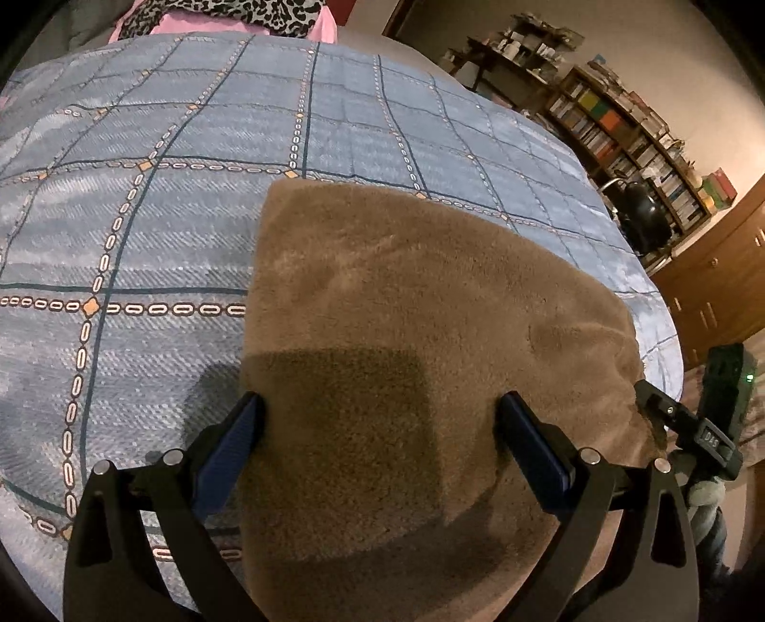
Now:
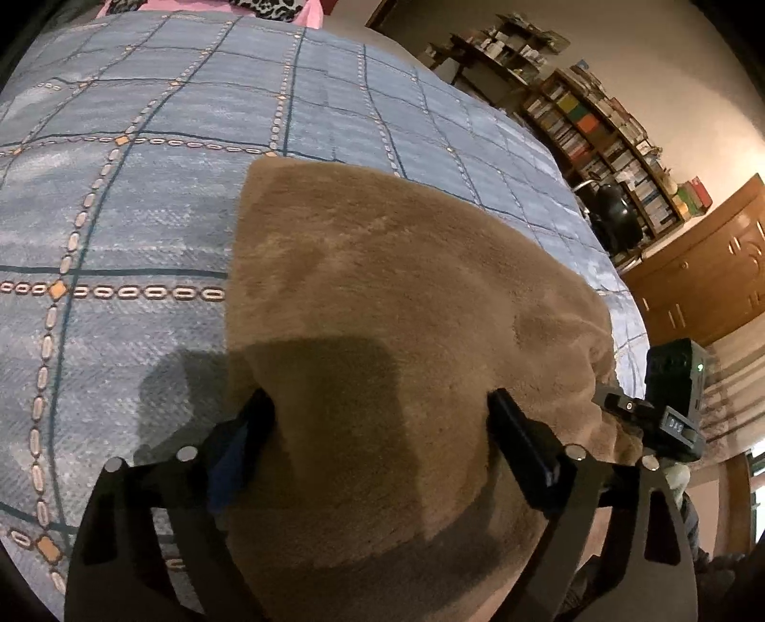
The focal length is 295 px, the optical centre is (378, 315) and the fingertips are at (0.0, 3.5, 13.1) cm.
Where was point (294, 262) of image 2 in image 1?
[307, 279]
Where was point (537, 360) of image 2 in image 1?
[552, 368]
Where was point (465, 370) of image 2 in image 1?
[467, 380]
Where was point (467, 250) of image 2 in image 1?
[477, 265]
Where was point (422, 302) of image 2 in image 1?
[425, 317]
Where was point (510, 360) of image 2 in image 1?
[523, 368]
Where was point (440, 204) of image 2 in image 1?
[449, 221]
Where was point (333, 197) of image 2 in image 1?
[344, 218]
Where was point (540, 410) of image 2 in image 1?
[555, 417]
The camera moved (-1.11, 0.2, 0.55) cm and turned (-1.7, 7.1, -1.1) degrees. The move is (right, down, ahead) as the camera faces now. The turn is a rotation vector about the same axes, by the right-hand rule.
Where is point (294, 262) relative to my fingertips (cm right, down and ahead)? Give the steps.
Match in image 1: (307, 279)
Lens distortion: too large to triangulate
Estimated depth ≈ 11.1 cm
Right of the camera ≈ -3.3 cm
Down from the camera ≈ -2.1 cm
Offset = (right, down, depth) − fingertips = (-3.3, -2.1, 11.1) − (0.0, 3.5, 13.1) = (-3.3, -5.6, -2.0) cm
Would closing now pinch that exact spot? no
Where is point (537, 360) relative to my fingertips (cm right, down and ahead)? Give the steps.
Match in image 1: (552, 368)
Lens distortion: too large to triangulate
Estimated depth ≈ 14.8 cm
Right of the camera ≈ 9.0 cm
Down from the camera ≈ 2.5 cm
Offset = (right, down, depth) − fingertips = (9.0, 2.5, 14.8) − (0.0, 3.5, 13.1) = (9.0, -1.0, 1.7) cm
Would closing now pinch that exact spot? no
